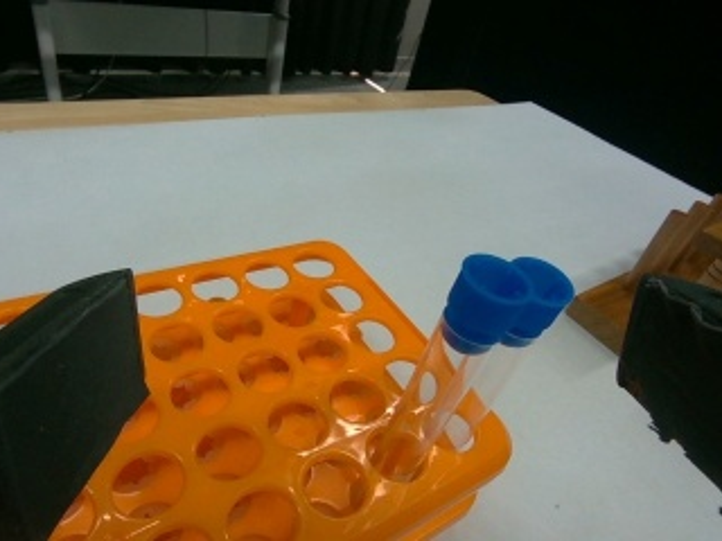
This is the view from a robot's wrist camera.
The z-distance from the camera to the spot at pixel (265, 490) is 0.13 m.
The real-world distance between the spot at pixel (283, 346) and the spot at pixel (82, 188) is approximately 0.21 m.
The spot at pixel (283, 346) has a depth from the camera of 0.17 m.
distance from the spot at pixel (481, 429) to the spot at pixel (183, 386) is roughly 0.10 m
